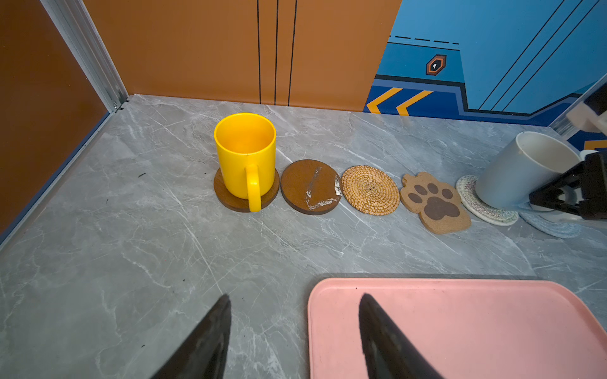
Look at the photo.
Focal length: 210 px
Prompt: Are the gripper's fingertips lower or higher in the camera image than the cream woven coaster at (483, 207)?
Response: In the camera image, the gripper's fingertips appear lower than the cream woven coaster at (483, 207).

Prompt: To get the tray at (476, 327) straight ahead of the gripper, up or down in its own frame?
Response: It's down in the gripper's frame.

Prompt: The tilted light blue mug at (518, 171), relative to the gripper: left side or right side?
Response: Right.

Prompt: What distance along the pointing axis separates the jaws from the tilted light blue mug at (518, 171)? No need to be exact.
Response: It's 22 cm.

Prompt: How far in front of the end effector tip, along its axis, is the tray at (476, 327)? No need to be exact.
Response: 10 cm in the pointing direction.

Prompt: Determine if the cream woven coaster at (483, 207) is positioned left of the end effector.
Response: No

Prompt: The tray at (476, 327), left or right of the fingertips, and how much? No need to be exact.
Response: I'd say 23 cm right.

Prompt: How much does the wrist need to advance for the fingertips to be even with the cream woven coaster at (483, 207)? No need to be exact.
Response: About 26 cm along the axis.

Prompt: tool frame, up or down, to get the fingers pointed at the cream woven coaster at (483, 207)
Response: It's down.

